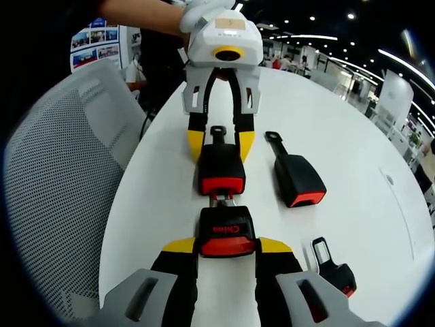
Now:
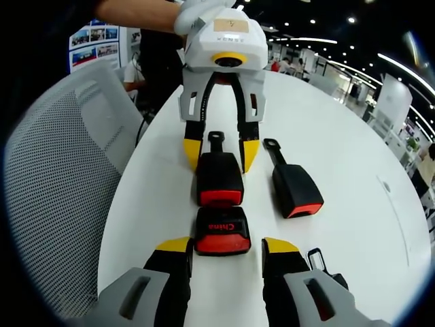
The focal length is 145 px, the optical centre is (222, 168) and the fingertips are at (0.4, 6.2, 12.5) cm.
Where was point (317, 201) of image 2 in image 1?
[320, 190]
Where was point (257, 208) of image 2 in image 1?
[259, 197]
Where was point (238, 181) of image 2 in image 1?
[239, 170]
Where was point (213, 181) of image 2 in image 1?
[214, 170]
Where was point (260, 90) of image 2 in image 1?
[256, 84]
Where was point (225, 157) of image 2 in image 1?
[227, 148]
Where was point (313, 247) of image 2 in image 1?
[318, 236]
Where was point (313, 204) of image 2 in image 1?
[316, 193]
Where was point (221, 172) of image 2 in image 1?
[223, 161]
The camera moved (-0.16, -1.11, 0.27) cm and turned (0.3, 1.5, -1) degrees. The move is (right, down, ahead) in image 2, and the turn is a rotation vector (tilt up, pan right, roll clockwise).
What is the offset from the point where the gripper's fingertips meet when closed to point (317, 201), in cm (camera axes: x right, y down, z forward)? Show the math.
In image 1: (320, 190)
Lens distortion: too large to triangulate
Depth by eye ~ 14.0 cm
Right of the camera ~ 11.2 cm
Down from the camera ~ 3.9 cm
Offset = (right, down, depth) - fingertips = (11.2, 3.9, 14.0) - (0.4, 6.2, 12.5) = (10.8, -2.3, 1.5) cm
Between the fingers? no
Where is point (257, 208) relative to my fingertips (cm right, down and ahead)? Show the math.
In image 1: (259, 197)
Lens distortion: small
Without the rotation = (259, 197) rotated by (-0.3, -1.5, 1) degrees = (255, 198)
Parallax in y = 198 - 208 = -10 px
Pixels from centre = 198 - 168 = 30 px
Depth = (focal length * move down - pixels from centre * move ahead) / parallax = (145 * (-1.11) - 30 * 0.27) / (-10) = (-160.95 - 8.1) / (-10) = -169.05 / (-10) = 16.9 cm
Right of the camera ~ 4.2 cm
Down from the camera ~ 4.8 cm
Offset = (right, down, depth) - fingertips = (4.2, 4.8, 16.9) - (0.4, 6.2, 12.5) = (3.8, -1.4, 4.4) cm
Between the fingers? no
